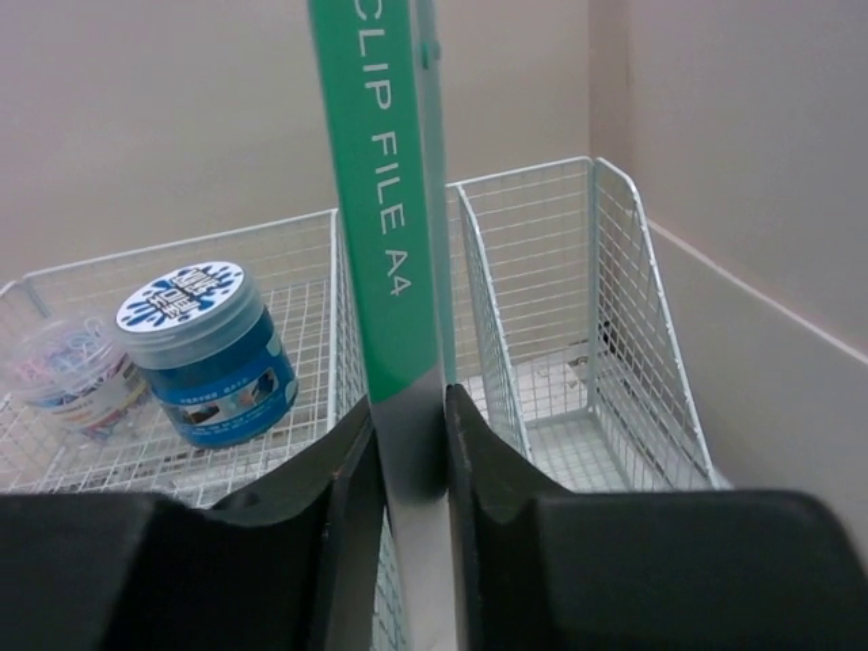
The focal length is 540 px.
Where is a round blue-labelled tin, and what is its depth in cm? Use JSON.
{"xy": [197, 331], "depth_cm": 22.2}
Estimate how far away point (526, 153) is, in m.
0.491
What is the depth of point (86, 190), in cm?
41.3
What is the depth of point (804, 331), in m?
0.344
